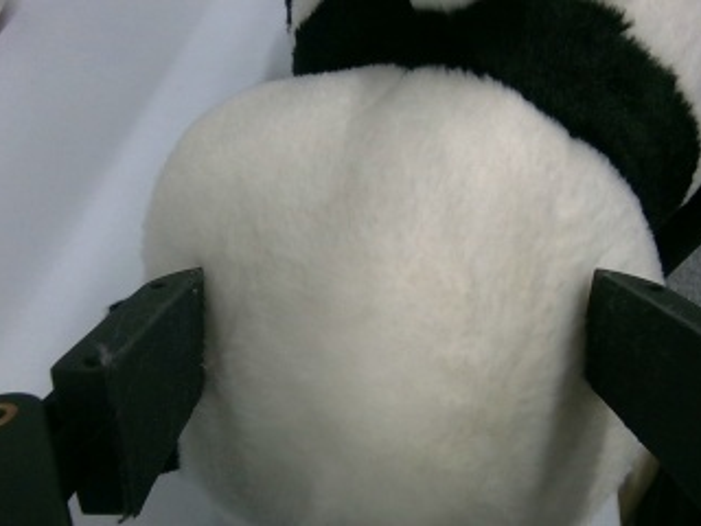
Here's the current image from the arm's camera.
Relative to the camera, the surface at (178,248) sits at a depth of 10.2 centimetres.
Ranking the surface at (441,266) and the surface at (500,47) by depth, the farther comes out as the surface at (500,47).
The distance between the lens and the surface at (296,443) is 8.8 centimetres.
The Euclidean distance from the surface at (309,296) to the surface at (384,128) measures 4.1 centimetres.
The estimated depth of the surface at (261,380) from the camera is 9.0 centimetres.
